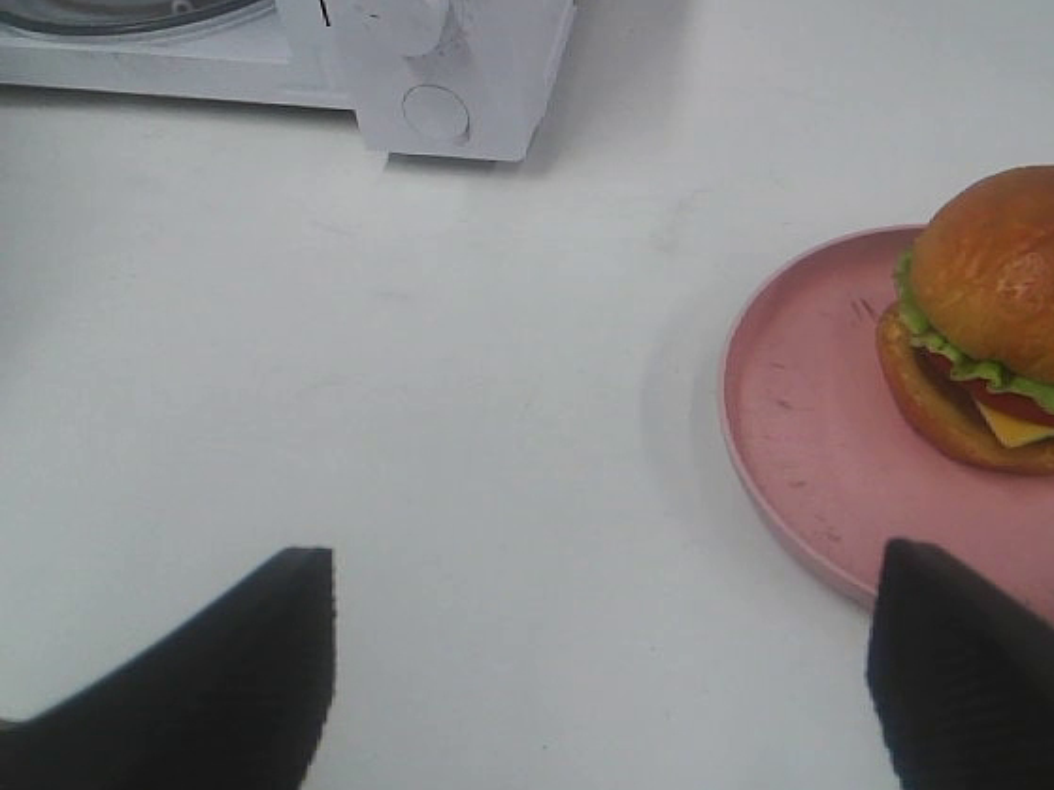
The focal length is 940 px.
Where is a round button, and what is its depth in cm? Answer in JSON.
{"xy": [434, 110], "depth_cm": 49.3}
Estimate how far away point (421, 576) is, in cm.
38.6
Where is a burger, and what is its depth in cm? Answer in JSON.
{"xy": [1037, 332], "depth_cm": 34.4}
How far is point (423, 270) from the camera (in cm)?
49.3
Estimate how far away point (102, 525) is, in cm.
40.4
